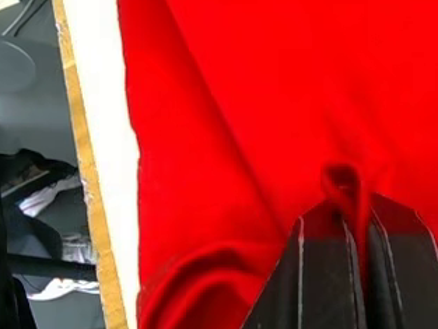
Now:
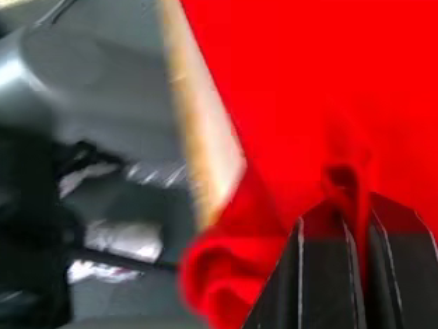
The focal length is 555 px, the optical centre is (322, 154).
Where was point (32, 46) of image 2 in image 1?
out of view
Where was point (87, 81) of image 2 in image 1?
[19, 87]
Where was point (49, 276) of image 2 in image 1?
out of view
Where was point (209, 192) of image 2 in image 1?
[89, 182]
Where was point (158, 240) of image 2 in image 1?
hidden
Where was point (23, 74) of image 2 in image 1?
out of view
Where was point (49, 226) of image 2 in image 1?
out of view
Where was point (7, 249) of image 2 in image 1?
out of view
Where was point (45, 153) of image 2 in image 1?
out of view
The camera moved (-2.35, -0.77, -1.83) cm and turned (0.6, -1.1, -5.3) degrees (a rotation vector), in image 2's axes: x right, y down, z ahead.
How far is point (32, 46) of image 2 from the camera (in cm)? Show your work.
Same point in image 1: out of view, so can't triangulate
Estimated depth: about 36.7 cm
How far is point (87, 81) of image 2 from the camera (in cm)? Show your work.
Same point in image 1: (19, 87)
Lens distortion: small
With the camera's turn undone = (19, 87) rotated by (-0.6, 1.1, 5.3) degrees = (40, 67)
Parallax in x = 40 - 87 = -47 px
Pixels from centre = 40 - 322 = -282 px
Depth = (focal length * move right - pixels from centre * move ahead) / parallax = (555 * (-2.35) - (-282) * (-1.83)) / (-47) = (-1304.25 - 516.06) / (-47) = -1820.31 / (-47) = 38.7 cm
